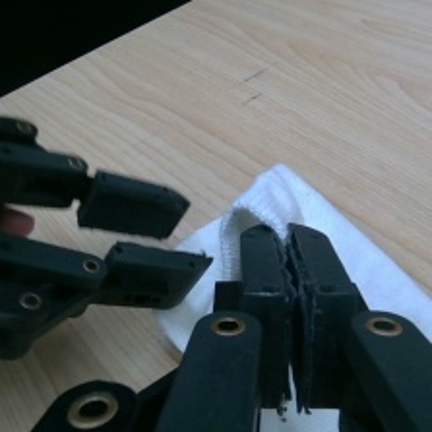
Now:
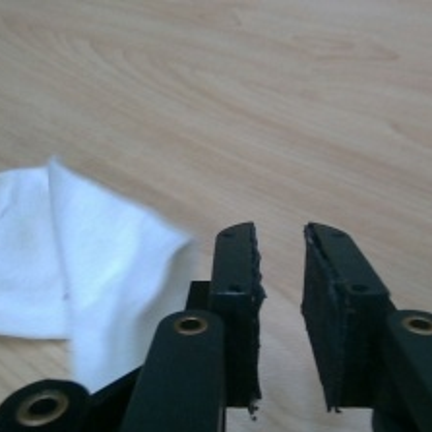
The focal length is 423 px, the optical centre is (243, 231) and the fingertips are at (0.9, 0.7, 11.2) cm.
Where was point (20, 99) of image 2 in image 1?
[330, 133]
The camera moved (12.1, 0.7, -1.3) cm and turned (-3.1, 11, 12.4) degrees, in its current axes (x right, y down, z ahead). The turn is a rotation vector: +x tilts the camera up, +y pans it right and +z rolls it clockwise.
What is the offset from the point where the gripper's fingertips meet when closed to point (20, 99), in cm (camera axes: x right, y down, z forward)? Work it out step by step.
In image 1: (330, 133)
Lens distortion: small
Without the rotation = (330, 133) rotated by (3.1, -11, -12.4) degrees = (224, 103)
Parallax in x = 224 - 20 = 204 px
Pixels from centre = 224 - 243 = -19 px
Depth = (focal length * move right - pixels from centre * move ahead) / parallax = (423 * 12.1 - (-19) * (-1.3)) / 204 = (5118.3 - 24.7) / 204 = 5093.6 / 204 = 25.0 cm
Right of the camera ≈ -13.3 cm
Down from the camera ≈ -7.9 cm
From the fingertips = (right, down, depth) - fingertips = (-13.3, -7.9, 25.0) - (0.9, 0.7, 11.2) = (-14.2, -8.6, 13.8) cm
Between the fingers? no
